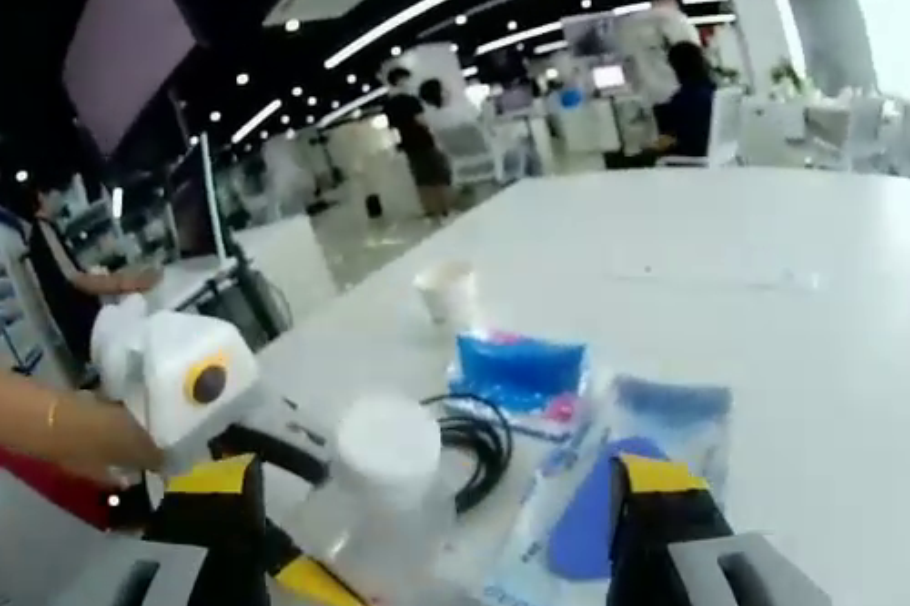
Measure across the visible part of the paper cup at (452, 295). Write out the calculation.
Physical span ≈ 5.9 cm
Opposite edges: (426, 309), (475, 285)
Span in the image = √((475 − 426)² + (309 − 285)²) = 55 px
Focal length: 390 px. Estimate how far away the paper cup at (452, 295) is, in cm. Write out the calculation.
Distance from the camera = focal length × physical span ÷ span in the image = 390 × 5.9 ÷ 55 = 41.8 cm
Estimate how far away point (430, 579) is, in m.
0.195
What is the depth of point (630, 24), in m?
1.750
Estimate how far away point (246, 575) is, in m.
0.060
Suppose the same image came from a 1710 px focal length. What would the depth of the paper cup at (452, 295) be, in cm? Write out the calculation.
Distance from the camera = focal length × physical span ÷ span in the image = 1710 × 5.9 ÷ 55 = 183.4 cm
